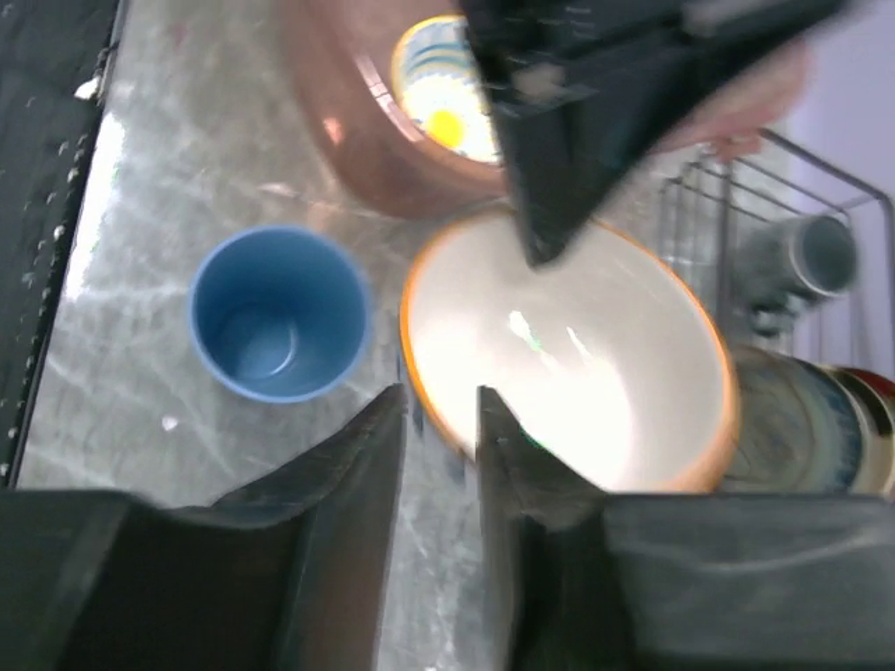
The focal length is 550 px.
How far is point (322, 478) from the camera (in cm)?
8.4
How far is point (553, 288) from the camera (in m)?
0.225
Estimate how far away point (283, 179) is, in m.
0.402
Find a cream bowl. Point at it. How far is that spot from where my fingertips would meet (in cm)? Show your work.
Where the fingertips would meet: at (438, 401), depth ≈ 14.9 cm
Cream bowl: at (607, 359), depth ≈ 21.9 cm
Forward = object depth - fingertip depth = 21.9 - 14.9 = 7.0 cm
Right of the fingertips ≈ 6.5 cm
Down from the fingertips ≈ -0.8 cm
Total distance = √(forward² + right² + down²) = √(7.0² + 6.5² + (-0.8)²) = 9.6 cm
